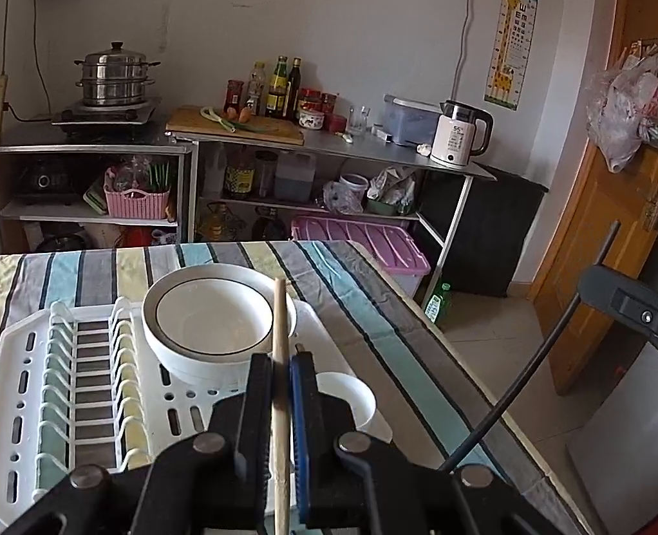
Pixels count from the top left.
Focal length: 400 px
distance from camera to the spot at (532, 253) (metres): 2.017
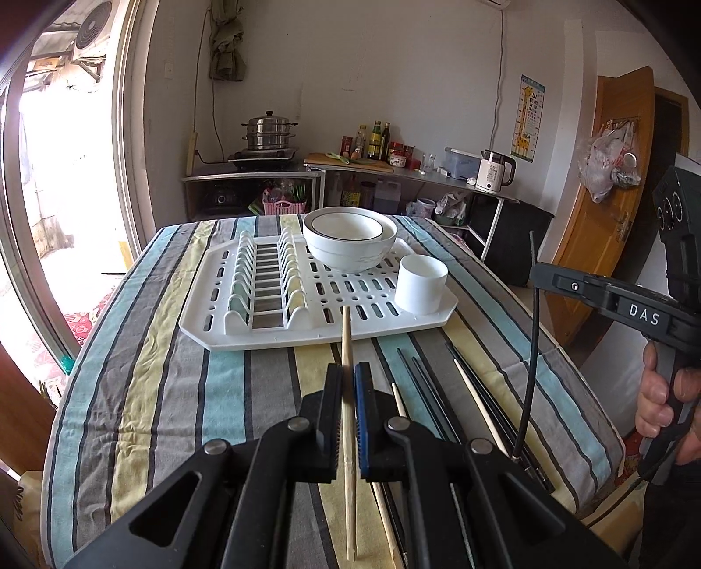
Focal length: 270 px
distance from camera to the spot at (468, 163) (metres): 1.326
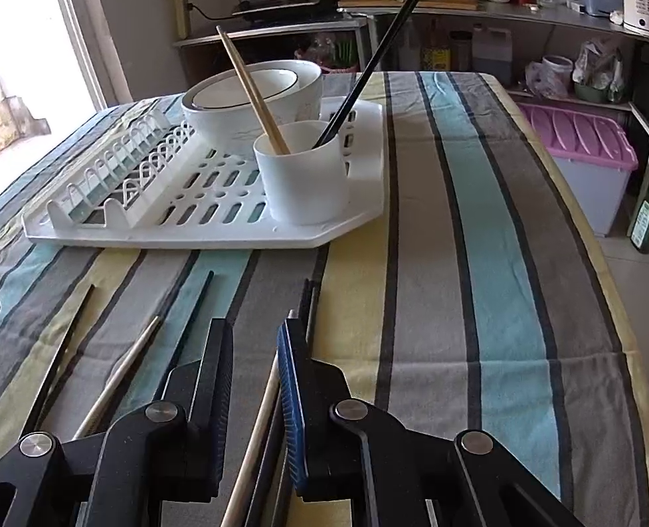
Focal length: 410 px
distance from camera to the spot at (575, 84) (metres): 1.186
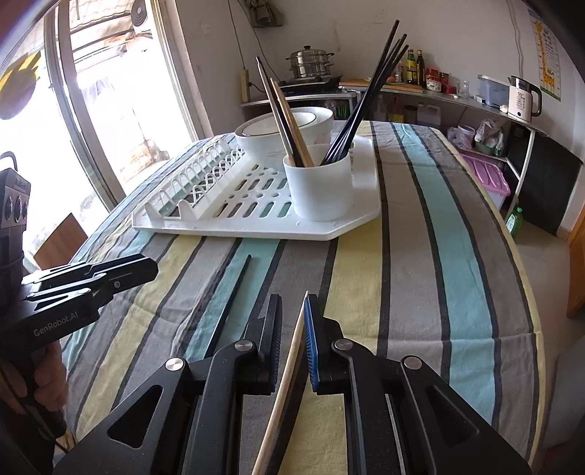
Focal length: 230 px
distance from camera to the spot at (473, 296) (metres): 0.141
